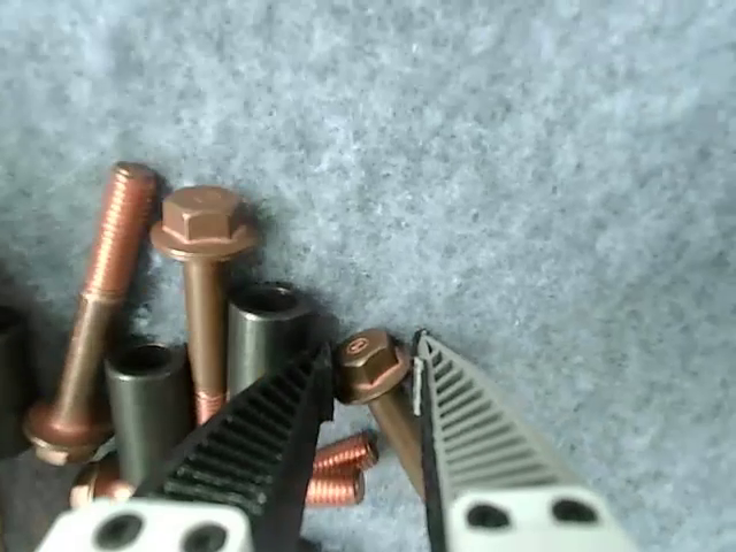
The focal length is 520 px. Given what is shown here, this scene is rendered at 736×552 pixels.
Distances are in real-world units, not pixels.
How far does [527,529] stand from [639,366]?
0.231 ft

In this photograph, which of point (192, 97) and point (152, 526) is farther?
point (192, 97)

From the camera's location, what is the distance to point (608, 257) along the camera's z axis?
0.371ft

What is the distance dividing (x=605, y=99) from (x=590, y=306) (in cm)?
4.5

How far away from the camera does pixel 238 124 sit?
0.343ft

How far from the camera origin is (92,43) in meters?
0.10

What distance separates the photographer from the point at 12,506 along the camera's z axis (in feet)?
0.51

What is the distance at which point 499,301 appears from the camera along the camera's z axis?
0.390 ft

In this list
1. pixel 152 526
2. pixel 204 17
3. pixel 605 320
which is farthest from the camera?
pixel 605 320

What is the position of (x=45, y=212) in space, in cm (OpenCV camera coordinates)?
(-7.1, -1.4, 11.5)

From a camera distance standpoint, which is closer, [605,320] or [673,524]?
[605,320]

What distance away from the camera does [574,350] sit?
4.86 inches

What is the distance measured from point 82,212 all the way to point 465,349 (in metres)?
0.09

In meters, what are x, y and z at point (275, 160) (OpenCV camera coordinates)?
(-0.019, -0.024, 0.107)

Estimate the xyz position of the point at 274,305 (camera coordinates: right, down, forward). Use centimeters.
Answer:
(-2.1, 0.7, 11.7)

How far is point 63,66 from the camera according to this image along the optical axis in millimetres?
101

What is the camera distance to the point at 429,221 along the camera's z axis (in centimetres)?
11.1

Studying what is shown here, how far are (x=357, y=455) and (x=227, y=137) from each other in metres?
0.08

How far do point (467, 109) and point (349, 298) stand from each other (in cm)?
4.8

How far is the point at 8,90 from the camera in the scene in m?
0.10

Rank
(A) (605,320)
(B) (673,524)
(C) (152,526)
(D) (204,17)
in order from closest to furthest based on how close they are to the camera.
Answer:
1. (C) (152,526)
2. (D) (204,17)
3. (A) (605,320)
4. (B) (673,524)

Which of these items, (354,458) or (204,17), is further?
(354,458)

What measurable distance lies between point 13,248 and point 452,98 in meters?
0.10
